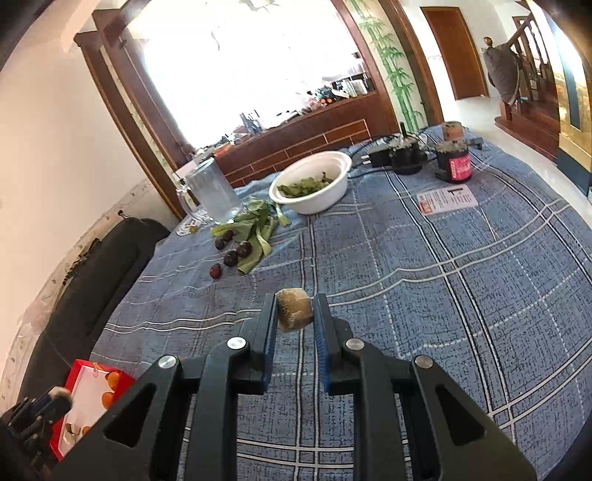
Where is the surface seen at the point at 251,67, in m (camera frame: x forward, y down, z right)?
(0.944, -0.959, -0.230)

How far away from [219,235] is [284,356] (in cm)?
34.1

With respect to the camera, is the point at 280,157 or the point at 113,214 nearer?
the point at 280,157

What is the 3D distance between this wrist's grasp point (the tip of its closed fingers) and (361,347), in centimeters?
6.1

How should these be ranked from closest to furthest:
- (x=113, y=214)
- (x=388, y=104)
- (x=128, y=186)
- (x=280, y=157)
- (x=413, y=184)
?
(x=413, y=184), (x=388, y=104), (x=280, y=157), (x=113, y=214), (x=128, y=186)

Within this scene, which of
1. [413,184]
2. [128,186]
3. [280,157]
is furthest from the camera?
[128,186]

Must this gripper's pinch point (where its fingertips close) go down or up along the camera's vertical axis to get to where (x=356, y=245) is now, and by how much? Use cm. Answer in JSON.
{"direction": "up", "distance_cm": 3.6}

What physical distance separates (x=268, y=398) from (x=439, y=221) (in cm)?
26.9

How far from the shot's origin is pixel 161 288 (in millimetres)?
422

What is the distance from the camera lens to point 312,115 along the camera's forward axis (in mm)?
900

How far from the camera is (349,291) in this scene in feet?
0.75

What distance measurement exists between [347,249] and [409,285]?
97mm

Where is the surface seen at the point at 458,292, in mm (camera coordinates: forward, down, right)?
(164, 44, 150)

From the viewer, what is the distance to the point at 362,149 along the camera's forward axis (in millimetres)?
480

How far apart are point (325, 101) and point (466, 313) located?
1.05m

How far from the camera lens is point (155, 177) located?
1.33 meters

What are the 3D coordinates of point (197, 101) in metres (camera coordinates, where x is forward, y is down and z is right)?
(1.121, -0.890, -0.600)

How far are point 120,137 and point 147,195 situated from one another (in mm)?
552

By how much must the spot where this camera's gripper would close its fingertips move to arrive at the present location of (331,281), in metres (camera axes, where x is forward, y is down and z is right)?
(0.122, 0.005, 0.042)

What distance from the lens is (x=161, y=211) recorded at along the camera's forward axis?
160.4cm

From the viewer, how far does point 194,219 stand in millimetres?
638

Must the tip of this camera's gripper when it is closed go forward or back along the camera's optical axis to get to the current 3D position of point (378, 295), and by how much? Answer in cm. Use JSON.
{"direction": "forward", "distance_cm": 7.8}

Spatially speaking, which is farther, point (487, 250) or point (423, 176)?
point (423, 176)

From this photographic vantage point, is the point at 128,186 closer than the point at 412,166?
No

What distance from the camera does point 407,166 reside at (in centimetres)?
33.7

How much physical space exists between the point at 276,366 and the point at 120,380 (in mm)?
256

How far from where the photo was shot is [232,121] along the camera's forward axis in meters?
1.18
